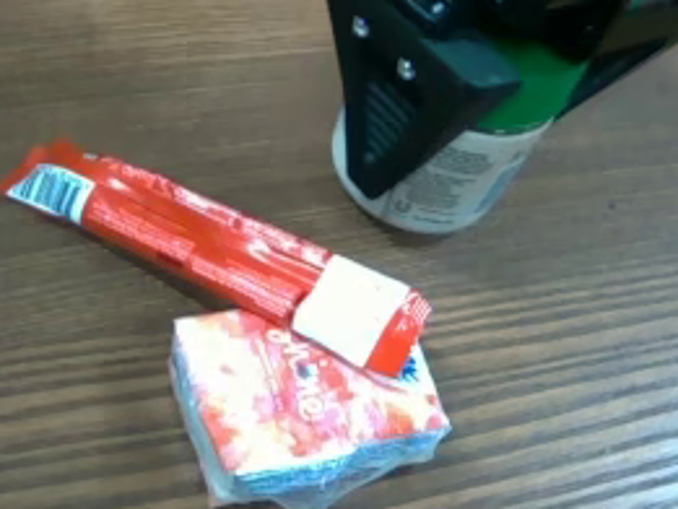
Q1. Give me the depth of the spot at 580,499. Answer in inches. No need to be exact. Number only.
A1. 11

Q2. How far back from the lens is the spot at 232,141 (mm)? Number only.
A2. 324

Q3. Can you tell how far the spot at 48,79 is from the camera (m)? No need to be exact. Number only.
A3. 0.32

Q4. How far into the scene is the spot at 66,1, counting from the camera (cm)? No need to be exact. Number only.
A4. 34

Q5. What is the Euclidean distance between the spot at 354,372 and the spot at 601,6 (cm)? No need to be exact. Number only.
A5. 12

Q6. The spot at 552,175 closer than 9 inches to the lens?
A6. no

